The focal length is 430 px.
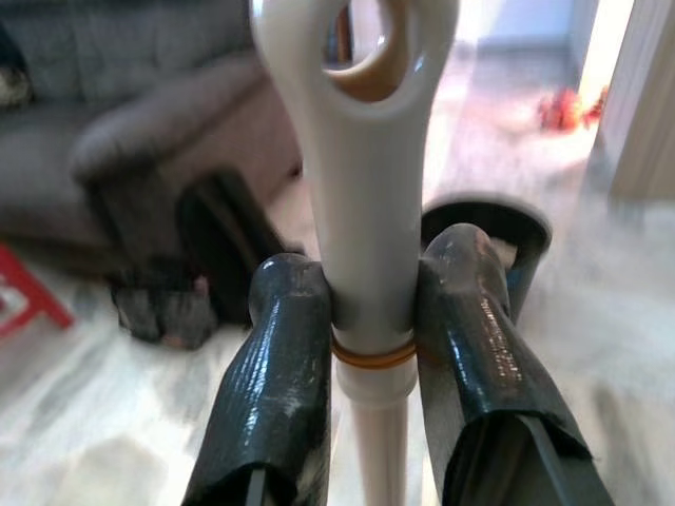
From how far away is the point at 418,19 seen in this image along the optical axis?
61 mm

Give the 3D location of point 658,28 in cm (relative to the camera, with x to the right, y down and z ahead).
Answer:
(82.2, -57.7, 110.3)

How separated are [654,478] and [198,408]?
89.1cm

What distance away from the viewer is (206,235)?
989 mm

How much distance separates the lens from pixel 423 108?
7.0cm

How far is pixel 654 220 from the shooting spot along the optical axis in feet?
4.143

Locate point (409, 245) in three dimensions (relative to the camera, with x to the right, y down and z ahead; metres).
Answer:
(0.014, -0.001, 0.084)

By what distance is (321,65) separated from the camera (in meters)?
0.061

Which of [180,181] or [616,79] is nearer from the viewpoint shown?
[180,181]

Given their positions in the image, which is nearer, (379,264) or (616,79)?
(379,264)

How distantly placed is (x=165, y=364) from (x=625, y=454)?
999 millimetres

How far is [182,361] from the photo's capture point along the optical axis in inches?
41.44

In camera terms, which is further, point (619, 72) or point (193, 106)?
point (619, 72)

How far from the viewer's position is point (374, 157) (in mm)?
69

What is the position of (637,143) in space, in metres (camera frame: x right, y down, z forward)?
(0.871, -0.318, 1.247)

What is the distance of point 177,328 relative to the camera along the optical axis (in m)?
1.022

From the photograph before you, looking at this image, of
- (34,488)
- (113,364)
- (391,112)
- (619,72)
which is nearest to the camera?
(391,112)

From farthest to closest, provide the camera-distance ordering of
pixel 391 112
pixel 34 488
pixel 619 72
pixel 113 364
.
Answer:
pixel 619 72 → pixel 113 364 → pixel 34 488 → pixel 391 112

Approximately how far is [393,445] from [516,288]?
0.781 meters

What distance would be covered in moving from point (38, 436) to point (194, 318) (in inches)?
16.01

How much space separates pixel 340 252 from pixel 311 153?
0.021 m

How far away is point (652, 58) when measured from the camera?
1.114m

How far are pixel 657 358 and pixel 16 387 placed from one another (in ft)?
4.848
